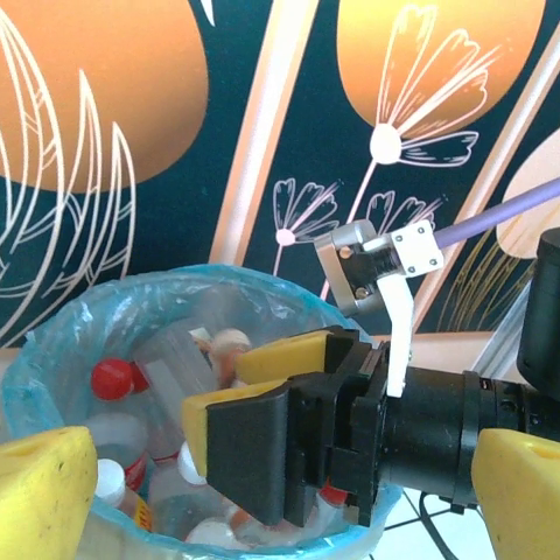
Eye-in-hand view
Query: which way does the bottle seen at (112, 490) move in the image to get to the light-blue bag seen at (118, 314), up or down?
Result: Up.
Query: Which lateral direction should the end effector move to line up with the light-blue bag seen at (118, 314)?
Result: Left.
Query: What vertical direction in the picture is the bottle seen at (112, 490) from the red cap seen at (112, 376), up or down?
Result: Down.
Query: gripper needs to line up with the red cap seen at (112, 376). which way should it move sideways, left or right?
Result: Left.
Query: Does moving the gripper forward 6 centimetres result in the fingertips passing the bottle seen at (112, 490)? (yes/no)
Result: No.
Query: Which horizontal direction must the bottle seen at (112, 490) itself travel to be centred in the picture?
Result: Right.
